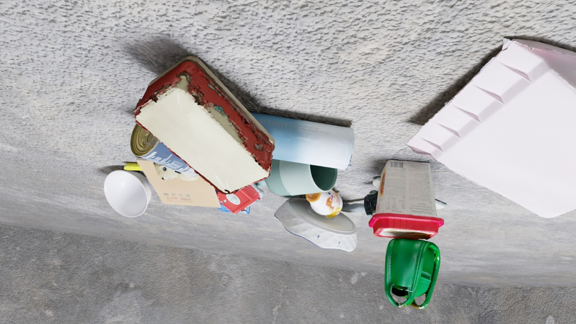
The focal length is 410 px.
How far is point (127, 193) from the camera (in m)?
0.950
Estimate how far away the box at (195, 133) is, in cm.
50.3
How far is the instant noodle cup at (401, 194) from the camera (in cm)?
73.2
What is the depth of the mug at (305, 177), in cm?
71.2
